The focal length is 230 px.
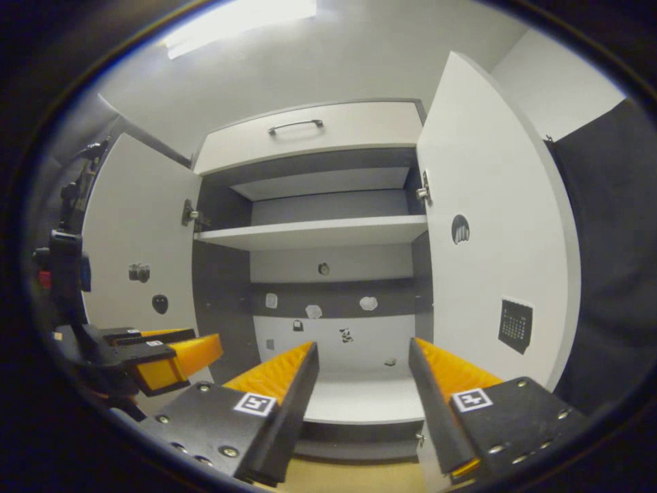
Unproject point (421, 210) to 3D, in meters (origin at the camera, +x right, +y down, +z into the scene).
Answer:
(0.189, -0.085, 0.412)

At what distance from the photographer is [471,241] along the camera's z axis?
0.630 ft

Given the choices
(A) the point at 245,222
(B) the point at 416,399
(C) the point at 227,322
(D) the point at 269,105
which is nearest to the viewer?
(B) the point at 416,399

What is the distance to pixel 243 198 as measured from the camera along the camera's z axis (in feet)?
2.076

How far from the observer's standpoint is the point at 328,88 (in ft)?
3.181

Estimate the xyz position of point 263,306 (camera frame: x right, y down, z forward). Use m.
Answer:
(-0.213, 0.212, 0.654)

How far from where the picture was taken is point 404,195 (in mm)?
609

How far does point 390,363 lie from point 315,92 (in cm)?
150.7

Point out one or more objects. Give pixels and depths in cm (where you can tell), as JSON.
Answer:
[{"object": "shelf", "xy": [312, 232], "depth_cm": 40.5}, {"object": "drawer", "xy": [312, 137], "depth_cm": 38.7}, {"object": "shoe cabinet", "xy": [326, 274], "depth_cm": 63.2}, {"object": "small dark calendar sticker", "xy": [514, 324]}]

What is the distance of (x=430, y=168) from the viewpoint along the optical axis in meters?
0.301

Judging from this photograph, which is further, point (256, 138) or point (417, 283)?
point (417, 283)

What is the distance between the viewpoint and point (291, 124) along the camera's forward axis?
0.393 meters

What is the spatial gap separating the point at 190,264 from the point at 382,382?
59.6 centimetres

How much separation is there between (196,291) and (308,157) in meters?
0.405

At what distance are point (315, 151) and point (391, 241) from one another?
31.4 centimetres

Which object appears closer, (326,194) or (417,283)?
(417,283)

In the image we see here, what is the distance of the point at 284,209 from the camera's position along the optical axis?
67.5 cm

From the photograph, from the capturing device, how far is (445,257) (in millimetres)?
269
